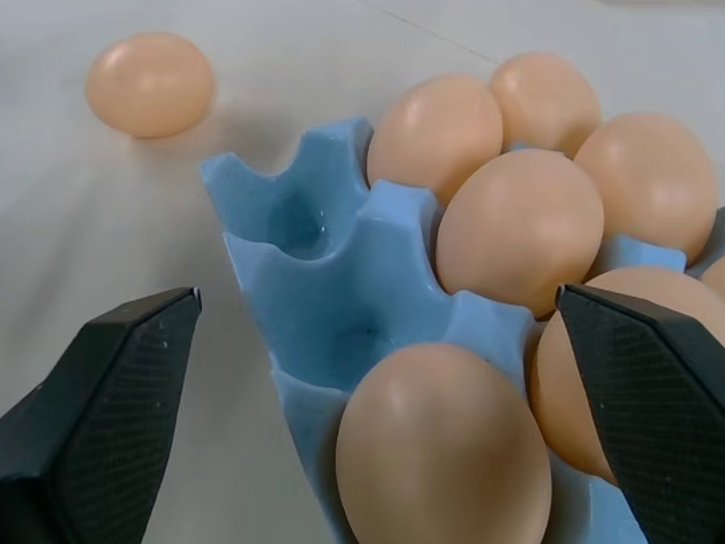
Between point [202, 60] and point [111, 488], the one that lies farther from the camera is point [202, 60].
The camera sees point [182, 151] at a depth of 227mm.
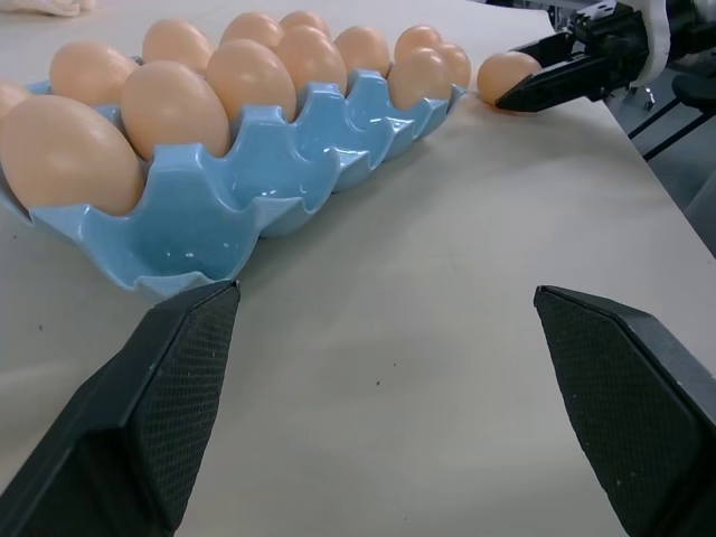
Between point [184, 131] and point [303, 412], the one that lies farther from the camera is point [184, 131].
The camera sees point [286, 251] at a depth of 180mm.
